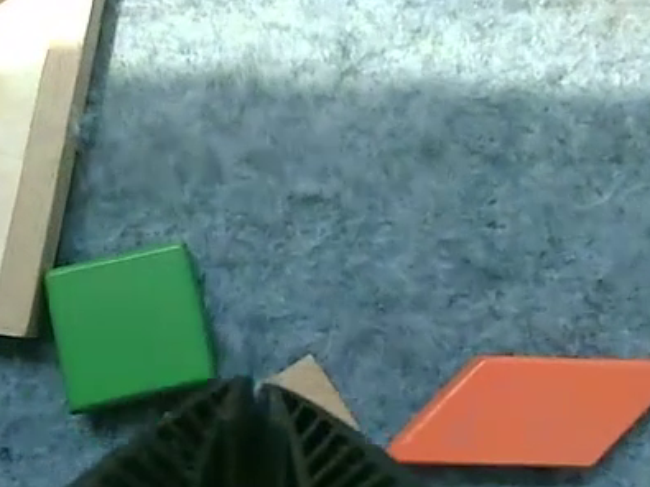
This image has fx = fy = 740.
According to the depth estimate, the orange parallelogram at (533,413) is 172 mm from the camera.
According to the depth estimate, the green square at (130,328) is 173 mm from the camera.
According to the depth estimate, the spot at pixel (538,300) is 185 mm from the camera.
